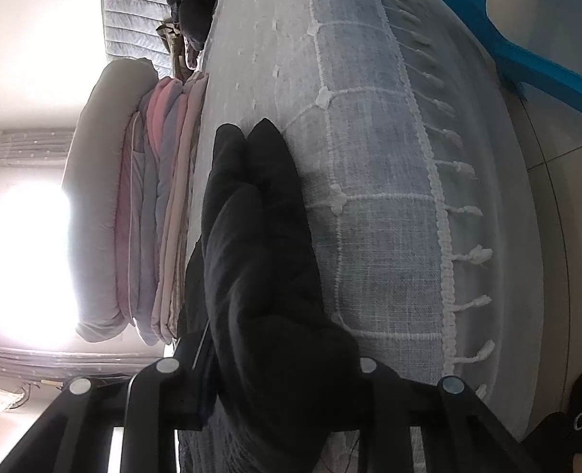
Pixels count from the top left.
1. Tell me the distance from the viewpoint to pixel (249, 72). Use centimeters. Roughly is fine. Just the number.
35
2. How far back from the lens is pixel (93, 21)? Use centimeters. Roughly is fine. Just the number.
128
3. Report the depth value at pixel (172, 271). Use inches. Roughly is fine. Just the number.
34
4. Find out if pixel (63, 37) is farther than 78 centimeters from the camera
Yes.
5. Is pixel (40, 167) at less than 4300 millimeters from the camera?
Yes.
